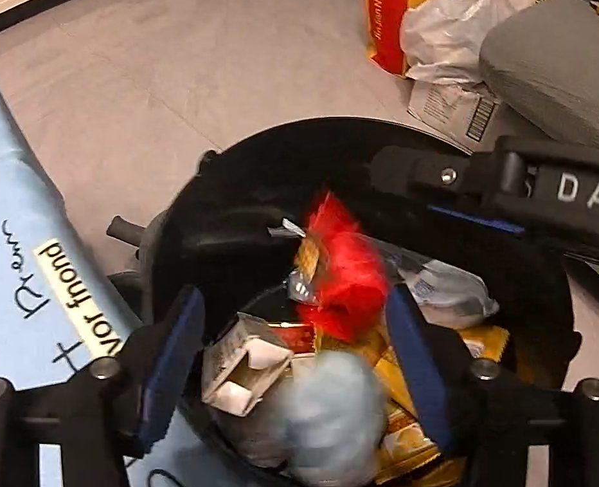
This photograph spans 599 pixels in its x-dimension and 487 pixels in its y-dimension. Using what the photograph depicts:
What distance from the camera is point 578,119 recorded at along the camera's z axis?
422 mm

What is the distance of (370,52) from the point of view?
111.7cm

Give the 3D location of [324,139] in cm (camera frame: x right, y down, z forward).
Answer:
(1.6, -6.7, 25.0)

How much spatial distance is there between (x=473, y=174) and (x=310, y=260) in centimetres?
12.4

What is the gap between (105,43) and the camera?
1.084 metres

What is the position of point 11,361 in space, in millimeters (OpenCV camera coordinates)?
(-131, 60, 142)

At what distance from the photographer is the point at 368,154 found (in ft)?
0.859

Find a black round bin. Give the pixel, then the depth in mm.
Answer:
(309, 130), 242 mm

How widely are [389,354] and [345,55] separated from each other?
3.582 feet

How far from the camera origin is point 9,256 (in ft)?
0.562

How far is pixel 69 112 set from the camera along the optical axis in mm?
873

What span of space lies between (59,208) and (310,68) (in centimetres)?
98.2

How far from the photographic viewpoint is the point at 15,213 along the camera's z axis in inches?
7.34

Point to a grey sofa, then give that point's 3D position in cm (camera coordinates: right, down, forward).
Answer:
[553, 63], at (37.7, -24.9, 44.7)

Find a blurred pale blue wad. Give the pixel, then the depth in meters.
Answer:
[335, 416], 0.164 meters

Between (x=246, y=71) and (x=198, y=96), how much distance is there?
0.564 feet

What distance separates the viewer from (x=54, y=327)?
15.5cm

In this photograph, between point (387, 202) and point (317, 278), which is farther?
point (387, 202)

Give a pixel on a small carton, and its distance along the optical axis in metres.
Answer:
(245, 365), 0.184 metres

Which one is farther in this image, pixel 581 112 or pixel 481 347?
pixel 581 112

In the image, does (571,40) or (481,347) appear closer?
(481,347)
